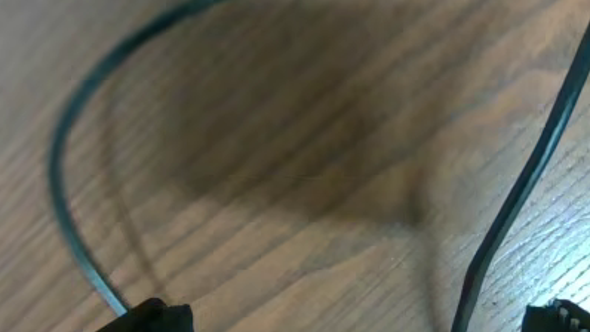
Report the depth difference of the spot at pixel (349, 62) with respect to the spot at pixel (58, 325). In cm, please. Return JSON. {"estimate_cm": -5}
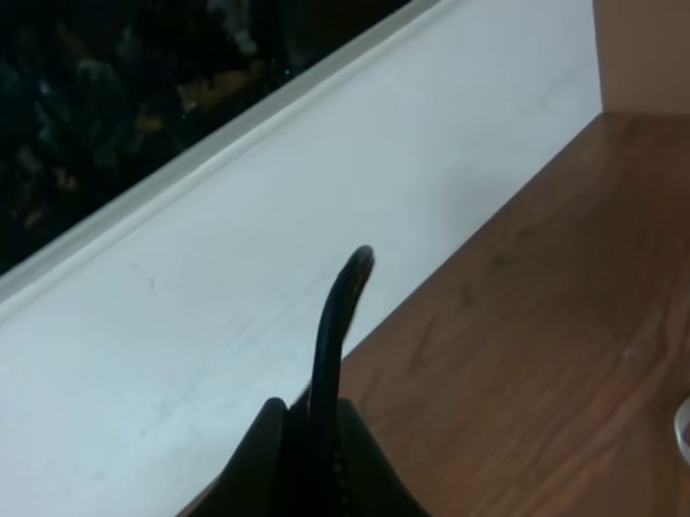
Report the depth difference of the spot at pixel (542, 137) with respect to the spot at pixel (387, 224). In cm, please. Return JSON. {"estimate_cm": 18}
